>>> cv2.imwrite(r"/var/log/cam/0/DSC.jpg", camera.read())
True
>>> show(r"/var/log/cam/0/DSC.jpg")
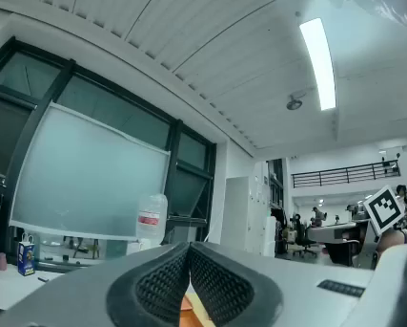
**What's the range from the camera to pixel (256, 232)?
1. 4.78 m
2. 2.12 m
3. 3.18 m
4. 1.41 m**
2. 2.12 m

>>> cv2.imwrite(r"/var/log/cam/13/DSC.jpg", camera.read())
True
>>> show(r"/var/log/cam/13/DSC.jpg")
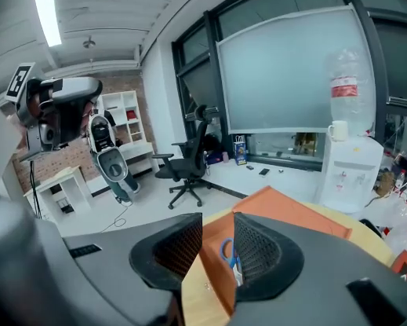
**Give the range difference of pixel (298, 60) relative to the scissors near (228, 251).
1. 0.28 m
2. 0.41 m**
2. 0.41 m

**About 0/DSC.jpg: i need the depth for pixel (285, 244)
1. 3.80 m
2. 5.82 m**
1. 3.80 m

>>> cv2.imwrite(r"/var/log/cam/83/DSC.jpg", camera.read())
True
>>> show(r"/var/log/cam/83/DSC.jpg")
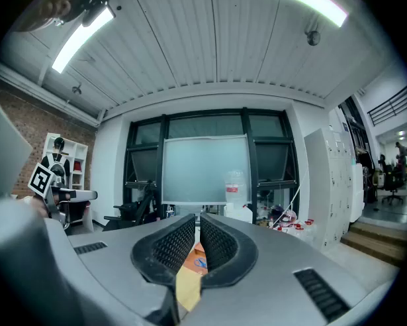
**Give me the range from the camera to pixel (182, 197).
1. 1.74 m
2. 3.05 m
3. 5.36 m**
1. 1.74 m

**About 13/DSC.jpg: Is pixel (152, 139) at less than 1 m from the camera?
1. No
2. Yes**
1. No

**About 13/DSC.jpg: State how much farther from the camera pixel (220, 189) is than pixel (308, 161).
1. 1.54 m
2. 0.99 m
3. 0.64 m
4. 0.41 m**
3. 0.64 m

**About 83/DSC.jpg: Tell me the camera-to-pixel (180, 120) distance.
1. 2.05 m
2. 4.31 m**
1. 2.05 m

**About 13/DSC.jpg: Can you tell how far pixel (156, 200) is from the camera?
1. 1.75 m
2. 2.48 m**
1. 1.75 m

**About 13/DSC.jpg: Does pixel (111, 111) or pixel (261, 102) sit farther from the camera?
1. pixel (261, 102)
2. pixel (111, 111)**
2. pixel (111, 111)

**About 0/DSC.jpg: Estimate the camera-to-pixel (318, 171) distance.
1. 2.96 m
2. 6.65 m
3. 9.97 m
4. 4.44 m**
2. 6.65 m

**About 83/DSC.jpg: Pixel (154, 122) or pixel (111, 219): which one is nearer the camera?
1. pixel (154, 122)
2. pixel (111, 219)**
2. pixel (111, 219)

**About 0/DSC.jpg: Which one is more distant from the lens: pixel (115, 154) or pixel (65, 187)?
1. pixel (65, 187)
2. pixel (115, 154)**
2. pixel (115, 154)

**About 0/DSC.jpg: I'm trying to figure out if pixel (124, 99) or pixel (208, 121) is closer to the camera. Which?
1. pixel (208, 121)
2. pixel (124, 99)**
2. pixel (124, 99)

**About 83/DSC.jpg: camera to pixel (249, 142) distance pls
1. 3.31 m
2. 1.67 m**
2. 1.67 m

